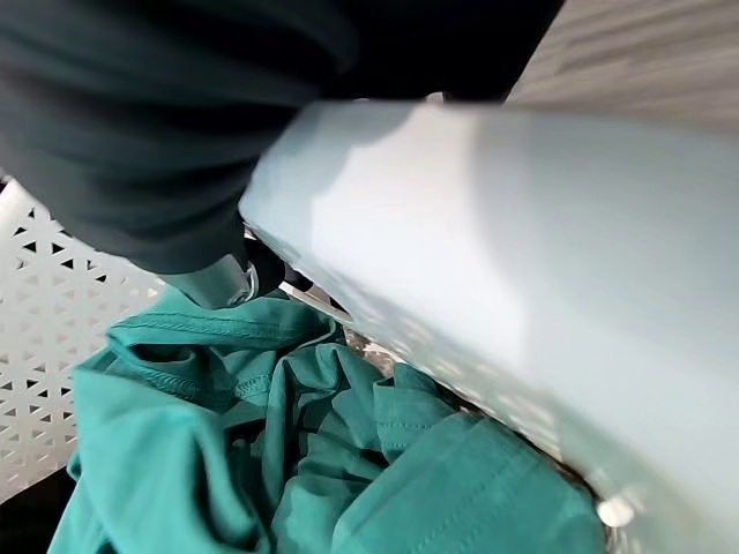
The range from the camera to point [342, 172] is 6.2 centimetres.
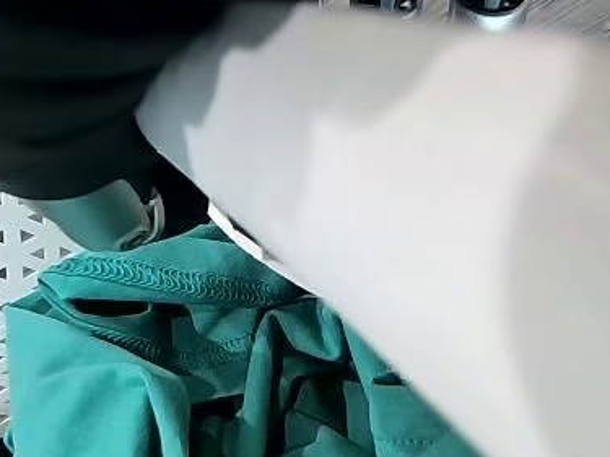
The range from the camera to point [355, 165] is 5.9 centimetres.
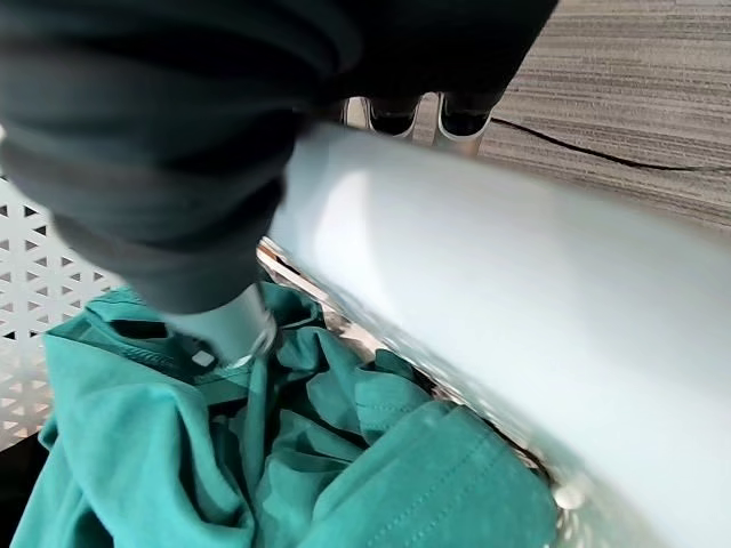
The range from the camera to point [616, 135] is 53.5 centimetres.
